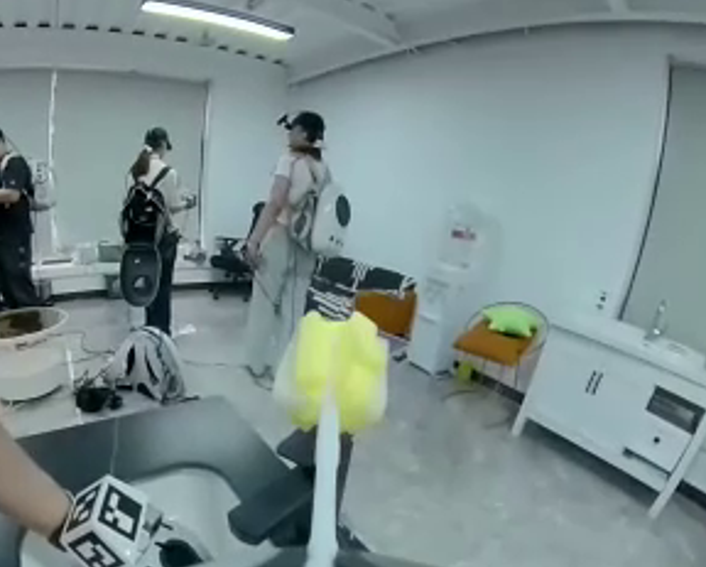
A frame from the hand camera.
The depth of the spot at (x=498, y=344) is 215.4 cm.
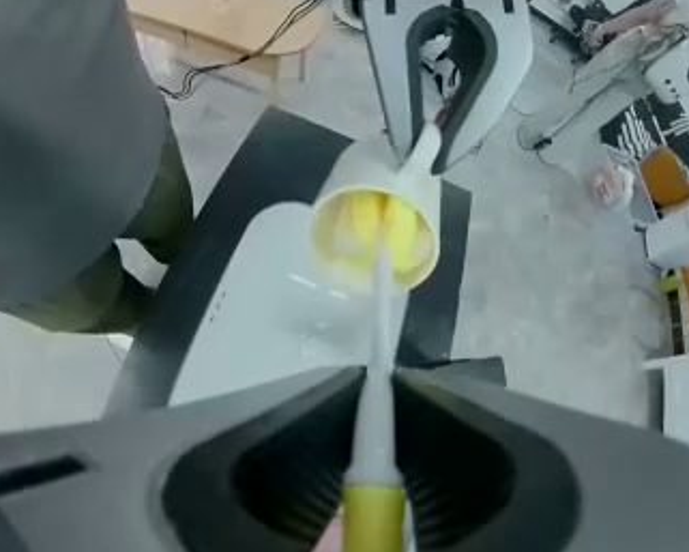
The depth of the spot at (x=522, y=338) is 148.5 cm.
